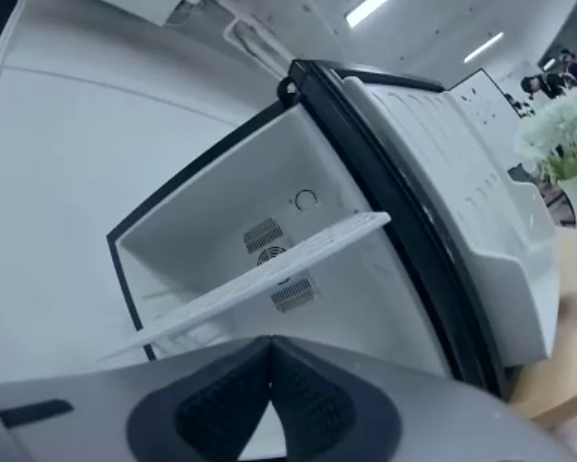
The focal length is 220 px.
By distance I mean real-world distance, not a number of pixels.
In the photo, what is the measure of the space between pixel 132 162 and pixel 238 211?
64.2 cm

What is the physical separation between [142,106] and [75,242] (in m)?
0.816

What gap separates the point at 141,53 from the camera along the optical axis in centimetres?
113.4

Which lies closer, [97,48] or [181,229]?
[181,229]

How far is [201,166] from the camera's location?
30.6 centimetres

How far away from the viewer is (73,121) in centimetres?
55.6

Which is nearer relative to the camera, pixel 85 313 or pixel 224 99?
pixel 85 313

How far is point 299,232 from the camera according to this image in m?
0.362

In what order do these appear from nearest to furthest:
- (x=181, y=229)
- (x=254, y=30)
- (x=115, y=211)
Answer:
(x=181, y=229) → (x=115, y=211) → (x=254, y=30)

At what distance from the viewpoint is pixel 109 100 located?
738mm

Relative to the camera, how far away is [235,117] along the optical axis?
1.712 meters

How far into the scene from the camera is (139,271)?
0.354 meters

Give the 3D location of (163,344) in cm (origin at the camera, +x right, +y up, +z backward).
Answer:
(-19.4, -18.1, -30.3)

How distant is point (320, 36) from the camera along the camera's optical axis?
2681 mm

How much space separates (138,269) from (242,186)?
244 millimetres

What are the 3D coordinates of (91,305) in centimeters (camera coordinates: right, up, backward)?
(-46.1, -18.0, -40.9)

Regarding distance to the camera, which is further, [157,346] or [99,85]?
[99,85]

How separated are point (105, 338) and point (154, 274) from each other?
241 millimetres

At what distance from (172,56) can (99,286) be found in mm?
1985

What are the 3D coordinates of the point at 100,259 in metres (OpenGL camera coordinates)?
(-0.490, -0.077, -0.478)

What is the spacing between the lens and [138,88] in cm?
92.7

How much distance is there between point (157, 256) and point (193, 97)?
142.3 cm

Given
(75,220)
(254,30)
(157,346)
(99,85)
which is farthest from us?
(254,30)
